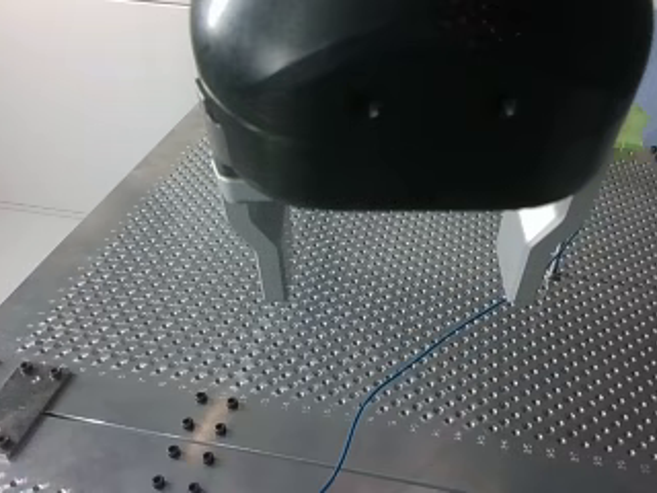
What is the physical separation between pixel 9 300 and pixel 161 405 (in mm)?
236

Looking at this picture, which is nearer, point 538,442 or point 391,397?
point 538,442

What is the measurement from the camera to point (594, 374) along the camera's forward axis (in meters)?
0.612

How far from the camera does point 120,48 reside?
165.1cm

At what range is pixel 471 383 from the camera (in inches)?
23.58

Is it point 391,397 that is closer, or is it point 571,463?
point 571,463

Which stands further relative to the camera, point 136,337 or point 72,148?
point 72,148

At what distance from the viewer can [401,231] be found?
0.813 meters

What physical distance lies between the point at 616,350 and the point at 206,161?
0.624 metres

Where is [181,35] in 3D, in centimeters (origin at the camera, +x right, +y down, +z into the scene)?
(-36.4, -52.3, 159.0)

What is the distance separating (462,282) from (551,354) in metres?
0.136

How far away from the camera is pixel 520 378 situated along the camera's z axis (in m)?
0.606

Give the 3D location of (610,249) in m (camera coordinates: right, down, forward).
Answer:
(0.361, 0.004, 0.788)

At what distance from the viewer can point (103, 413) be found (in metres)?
0.563

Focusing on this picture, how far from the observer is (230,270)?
0.738m

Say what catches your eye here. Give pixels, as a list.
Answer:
- cable (421, 354)

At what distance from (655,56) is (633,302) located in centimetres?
77.7

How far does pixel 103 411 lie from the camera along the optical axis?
1.852ft
